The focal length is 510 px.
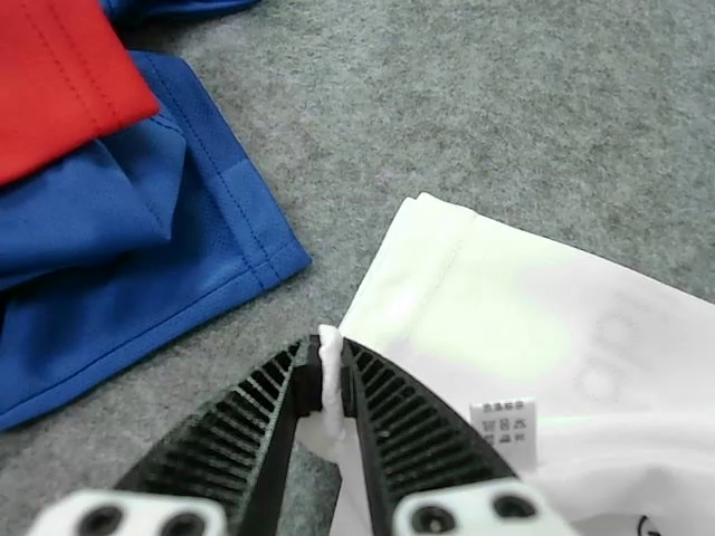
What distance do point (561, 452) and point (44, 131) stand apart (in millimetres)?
163

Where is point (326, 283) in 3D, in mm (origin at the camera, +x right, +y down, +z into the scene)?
(-6, 7, 167)

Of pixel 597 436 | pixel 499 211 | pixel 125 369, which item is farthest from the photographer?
pixel 499 211

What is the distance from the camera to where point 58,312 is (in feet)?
0.52

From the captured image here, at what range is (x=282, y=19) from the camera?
0.21 m

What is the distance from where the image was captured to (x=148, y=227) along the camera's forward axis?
5.62 inches

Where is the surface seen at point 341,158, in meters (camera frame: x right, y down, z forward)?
(-0.002, -0.038, 0.187)

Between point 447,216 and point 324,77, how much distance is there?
0.08m

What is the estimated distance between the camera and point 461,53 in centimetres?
20.6

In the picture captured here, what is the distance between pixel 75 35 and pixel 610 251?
6.97 inches

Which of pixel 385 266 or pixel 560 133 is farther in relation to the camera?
pixel 560 133

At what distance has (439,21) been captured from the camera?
0.21 metres

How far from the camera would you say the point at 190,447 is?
0.296 feet

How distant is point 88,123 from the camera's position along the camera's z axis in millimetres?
141

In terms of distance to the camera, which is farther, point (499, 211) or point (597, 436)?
point (499, 211)

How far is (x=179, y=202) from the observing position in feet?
0.57

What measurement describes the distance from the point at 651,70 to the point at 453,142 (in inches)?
3.49

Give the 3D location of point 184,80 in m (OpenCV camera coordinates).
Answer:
(-0.060, -0.067, 0.189)

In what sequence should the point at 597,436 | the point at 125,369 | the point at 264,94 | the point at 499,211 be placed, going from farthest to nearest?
the point at 264,94
the point at 499,211
the point at 125,369
the point at 597,436

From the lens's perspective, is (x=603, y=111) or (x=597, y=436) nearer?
(x=597, y=436)

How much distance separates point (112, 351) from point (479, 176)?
135 millimetres

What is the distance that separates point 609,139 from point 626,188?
0.83 inches

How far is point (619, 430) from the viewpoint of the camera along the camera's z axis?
13.6 centimetres
